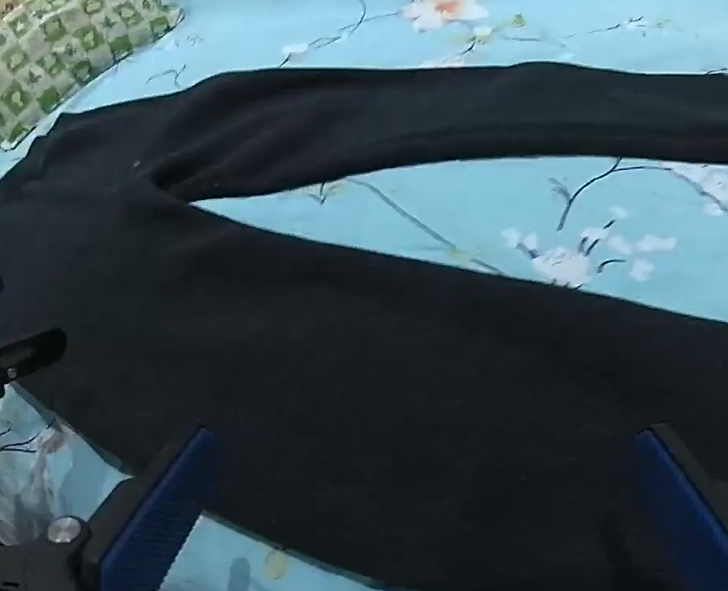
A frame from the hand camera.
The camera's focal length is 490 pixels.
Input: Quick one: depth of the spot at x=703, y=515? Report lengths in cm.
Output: Approximately 7 cm.
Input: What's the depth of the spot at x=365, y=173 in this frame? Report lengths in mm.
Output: Approximately 284 mm.
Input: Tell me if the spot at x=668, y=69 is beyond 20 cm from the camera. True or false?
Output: True.
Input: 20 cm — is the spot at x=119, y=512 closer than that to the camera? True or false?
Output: True.
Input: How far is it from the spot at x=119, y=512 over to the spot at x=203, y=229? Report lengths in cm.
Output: Approximately 19 cm.
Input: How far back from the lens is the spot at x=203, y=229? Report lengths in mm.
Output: Approximately 250 mm.
